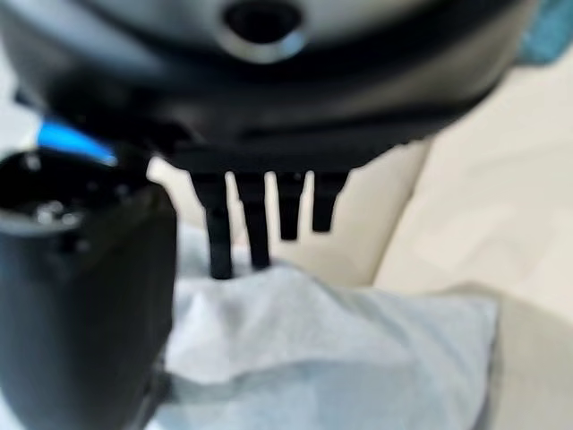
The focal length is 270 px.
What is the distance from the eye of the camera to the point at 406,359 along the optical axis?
6.02 inches

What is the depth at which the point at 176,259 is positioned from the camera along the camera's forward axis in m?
0.089

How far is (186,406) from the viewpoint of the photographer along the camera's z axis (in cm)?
11.7

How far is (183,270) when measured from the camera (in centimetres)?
16.6

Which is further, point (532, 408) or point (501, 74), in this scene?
point (532, 408)

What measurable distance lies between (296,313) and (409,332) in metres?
0.076

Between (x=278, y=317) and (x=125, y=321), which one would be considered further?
(x=278, y=317)

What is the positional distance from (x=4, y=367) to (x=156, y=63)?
0.078 meters

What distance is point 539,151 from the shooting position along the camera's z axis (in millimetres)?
265

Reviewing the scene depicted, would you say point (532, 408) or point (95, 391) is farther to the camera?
point (532, 408)

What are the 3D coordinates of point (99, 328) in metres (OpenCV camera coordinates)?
(-0.045, 0.025, 0.065)

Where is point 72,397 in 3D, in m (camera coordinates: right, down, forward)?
(-0.051, 0.042, 0.065)

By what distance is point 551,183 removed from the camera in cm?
24.2

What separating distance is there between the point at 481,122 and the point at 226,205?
371 mm

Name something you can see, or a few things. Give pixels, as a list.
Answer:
- cloth [340,350]

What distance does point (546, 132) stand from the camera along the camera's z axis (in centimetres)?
26.9

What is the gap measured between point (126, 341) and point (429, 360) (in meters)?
0.166

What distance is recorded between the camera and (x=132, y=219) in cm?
6.7
